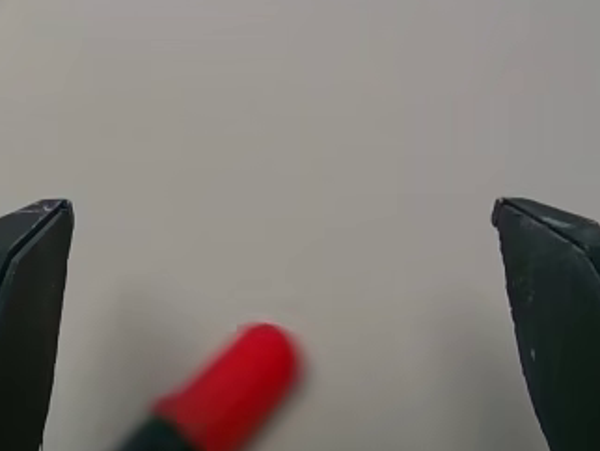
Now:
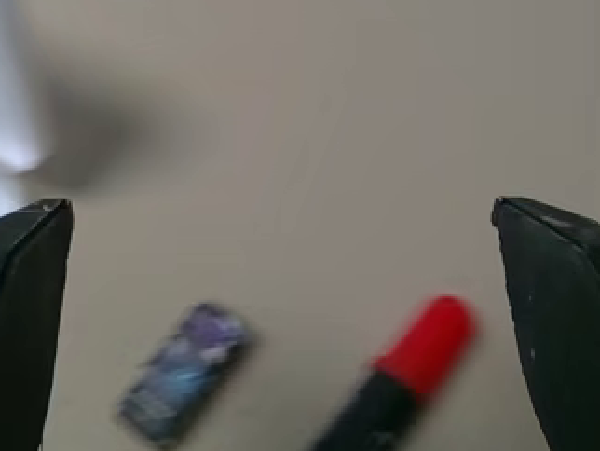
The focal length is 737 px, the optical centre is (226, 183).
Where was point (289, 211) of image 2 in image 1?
[84, 184]
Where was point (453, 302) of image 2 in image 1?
[274, 332]
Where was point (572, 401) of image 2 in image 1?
on the gripper
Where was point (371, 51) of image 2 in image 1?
[229, 6]
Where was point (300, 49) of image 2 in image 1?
out of view
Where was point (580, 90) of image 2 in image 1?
[468, 95]
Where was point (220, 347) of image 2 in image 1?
out of view
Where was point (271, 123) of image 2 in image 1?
[84, 70]
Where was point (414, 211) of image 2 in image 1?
[248, 208]
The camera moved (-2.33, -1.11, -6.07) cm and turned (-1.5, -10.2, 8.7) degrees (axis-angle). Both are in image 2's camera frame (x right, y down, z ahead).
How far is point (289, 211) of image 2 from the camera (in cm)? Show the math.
Same point in image 1: (84, 184)
Lens distortion: small
With the camera's turn undone = (84, 184) rotated by (1.5, 10.2, -8.7) degrees = (217, 176)
Parallax in x = 217 - 289 = -72 px
Pixels from centre = 217 - 226 = -9 px
Depth = (focal length * move right - pixels from centre * move ahead) / parallax = (737 * (-2.33) - (-9) * (-6.07)) / (-72) = (-1717.21 - 54.63) / (-72) = -1771.84 / (-72) = 24.6 cm
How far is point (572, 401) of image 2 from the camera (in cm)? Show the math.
Same point in image 1: it moves with the camera, so can't triangulate
Estimated depth: about 9.4 cm
